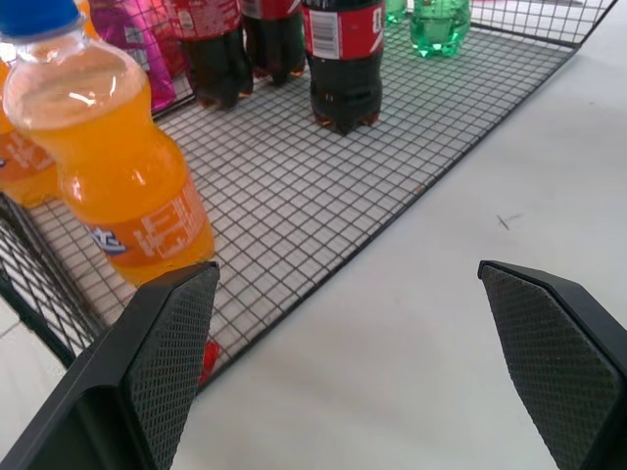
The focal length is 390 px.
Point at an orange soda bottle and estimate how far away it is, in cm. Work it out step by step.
Pixel: (113, 166)
Edge pixels: (57, 161), (150, 99)
Span in pixels = √((150 - 57)² + (161 - 99)²) = 112 px
Physical span ≈ 4.8 cm
Depth = focal length × physical span / span in pixels = 390 × 4.8 / 112 = 16.7 cm
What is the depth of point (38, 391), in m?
0.196
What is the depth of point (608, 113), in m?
0.310
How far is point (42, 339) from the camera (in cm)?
11.8
